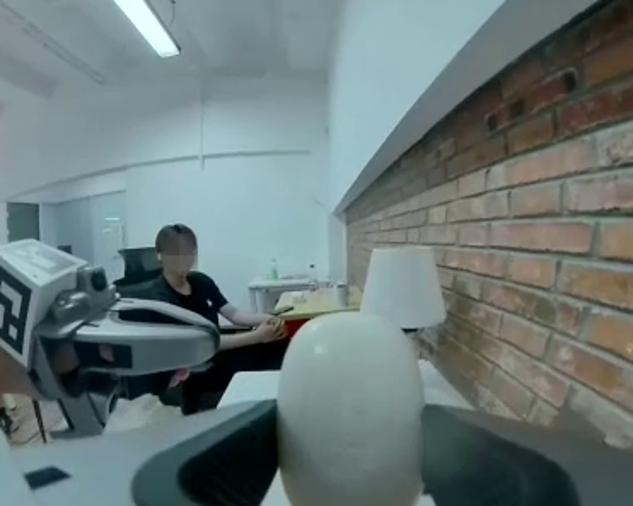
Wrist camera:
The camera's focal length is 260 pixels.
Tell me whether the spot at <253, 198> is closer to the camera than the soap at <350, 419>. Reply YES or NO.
NO
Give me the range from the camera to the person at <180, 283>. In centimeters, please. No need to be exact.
109 cm
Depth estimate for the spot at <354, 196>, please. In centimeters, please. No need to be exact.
167 cm
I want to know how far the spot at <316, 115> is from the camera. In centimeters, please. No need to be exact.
249 cm
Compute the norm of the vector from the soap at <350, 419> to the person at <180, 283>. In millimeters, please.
1195 mm
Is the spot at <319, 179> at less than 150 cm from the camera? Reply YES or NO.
NO
